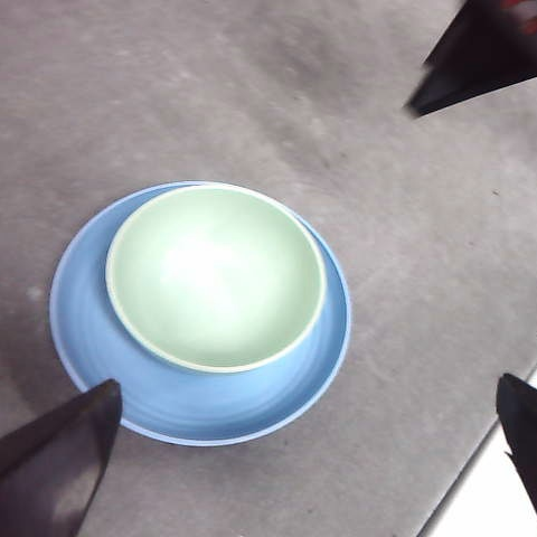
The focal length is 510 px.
[request] In the direction the gripper is pointing, how far off is the green bowl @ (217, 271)?
(1) 472mm
(2) 1645mm
(3) 253mm
(4) 881mm
[reply] (3)
[request] In the direction the gripper is pointing, how far off is the blue plate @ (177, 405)?
(1) 62mm
(2) 170mm
(3) 102mm
[reply] (2)
[request] What's the left-right separation from the fingertips to the blue plate?
(1) 87mm left
(2) 87mm right
[reply] (1)
[request] To have my jaws aim straight at the blue plate, which way in my camera view: up or down?
(1) down
(2) up
[reply] (1)
[request] gripper has to go right for the green bowl?
(1) No
(2) Yes
[reply] (1)
